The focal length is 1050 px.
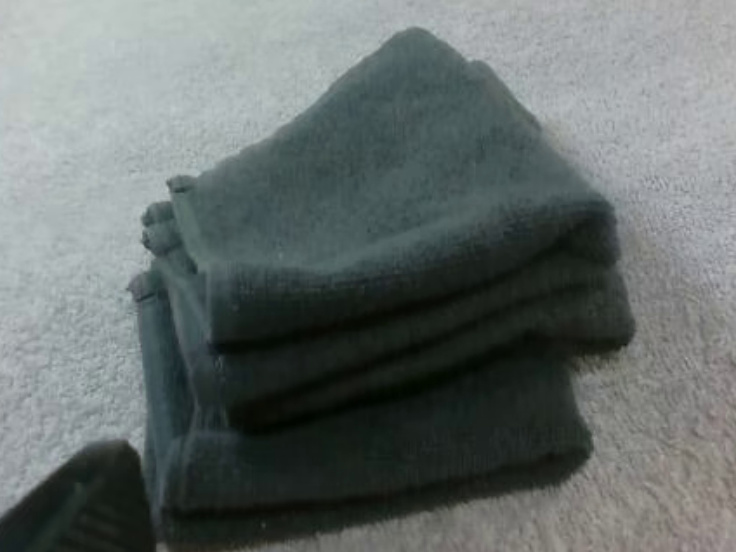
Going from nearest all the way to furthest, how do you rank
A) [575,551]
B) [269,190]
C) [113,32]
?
[575,551]
[269,190]
[113,32]

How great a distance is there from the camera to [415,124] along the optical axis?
16.36 inches

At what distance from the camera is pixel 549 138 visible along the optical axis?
0.469m

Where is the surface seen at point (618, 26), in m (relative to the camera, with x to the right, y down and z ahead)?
(0.121, -0.120, 0.507)

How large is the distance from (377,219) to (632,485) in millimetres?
125

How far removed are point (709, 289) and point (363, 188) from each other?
13.5cm

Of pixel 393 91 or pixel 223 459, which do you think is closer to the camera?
pixel 223 459

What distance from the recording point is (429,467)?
0.352m

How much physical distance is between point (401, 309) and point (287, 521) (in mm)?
87

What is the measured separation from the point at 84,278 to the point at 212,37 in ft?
0.559

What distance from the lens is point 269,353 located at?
334 millimetres

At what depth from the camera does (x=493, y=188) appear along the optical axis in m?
0.365

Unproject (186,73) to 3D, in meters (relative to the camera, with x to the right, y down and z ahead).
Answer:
(-0.095, -0.106, 0.552)

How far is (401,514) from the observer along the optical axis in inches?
14.13

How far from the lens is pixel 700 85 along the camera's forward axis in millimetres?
470

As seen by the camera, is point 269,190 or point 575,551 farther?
point 269,190

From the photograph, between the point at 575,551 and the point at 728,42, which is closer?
the point at 575,551

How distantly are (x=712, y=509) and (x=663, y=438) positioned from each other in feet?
0.097

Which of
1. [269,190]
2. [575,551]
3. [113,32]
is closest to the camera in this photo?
[575,551]

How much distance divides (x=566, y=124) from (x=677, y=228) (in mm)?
80

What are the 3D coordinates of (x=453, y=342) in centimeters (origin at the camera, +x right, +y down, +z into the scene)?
(2.9, 2.2, 35.1)

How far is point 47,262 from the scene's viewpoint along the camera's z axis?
47.8 centimetres

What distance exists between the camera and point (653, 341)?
387 mm
